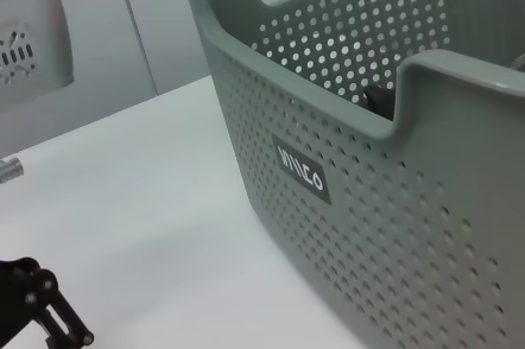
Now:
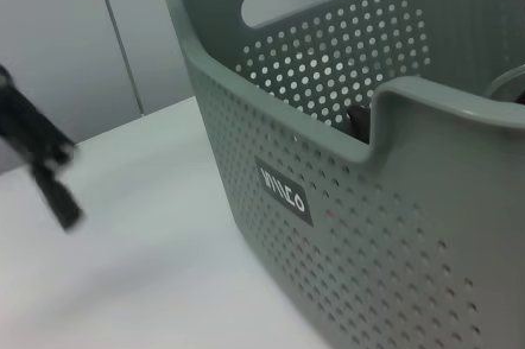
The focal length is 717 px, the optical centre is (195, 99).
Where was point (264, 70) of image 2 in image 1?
[280, 49]
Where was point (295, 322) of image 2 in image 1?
[310, 301]
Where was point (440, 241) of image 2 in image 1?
[464, 219]
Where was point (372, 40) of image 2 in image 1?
[390, 19]
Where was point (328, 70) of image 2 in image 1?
[345, 49]
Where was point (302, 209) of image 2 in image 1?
[320, 188]
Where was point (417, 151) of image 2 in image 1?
[443, 127]
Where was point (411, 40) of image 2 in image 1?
[430, 19]
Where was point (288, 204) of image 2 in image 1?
[305, 183]
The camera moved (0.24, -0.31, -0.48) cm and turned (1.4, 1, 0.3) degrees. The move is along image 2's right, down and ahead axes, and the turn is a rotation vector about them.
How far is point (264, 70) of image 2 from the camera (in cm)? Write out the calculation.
Match in image 1: (280, 49)
Lens distortion: small
Without the rotation = (280, 49) rotated by (-1.4, -1, -0.3) degrees = (267, 66)
Shift in y = 66 − 70 = -4 px, too small to triangulate
Depth by eye ≈ 53.3 cm
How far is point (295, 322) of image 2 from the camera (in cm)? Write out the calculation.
Match in image 1: (310, 301)
Lens distortion: small
Without the rotation = (310, 301) rotated by (-1.4, -1, -0.3) degrees = (299, 319)
Shift in x = 299 − 295 = 4 px, too small to triangulate
Depth by eye ≈ 42.3 cm
